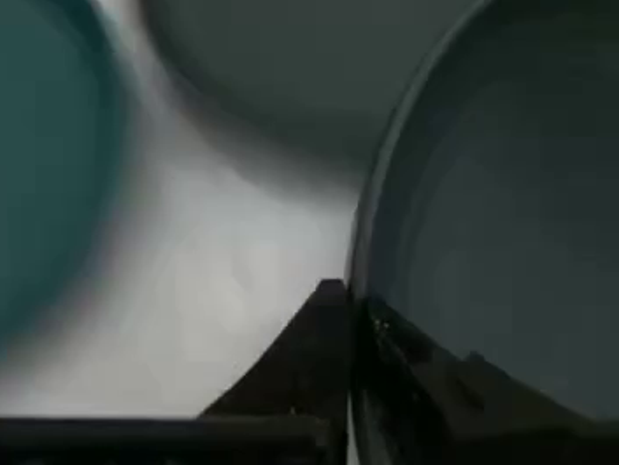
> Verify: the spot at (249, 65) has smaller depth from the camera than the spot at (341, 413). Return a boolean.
False
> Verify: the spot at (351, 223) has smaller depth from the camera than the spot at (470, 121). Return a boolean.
False
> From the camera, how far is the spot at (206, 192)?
22.8 centimetres.
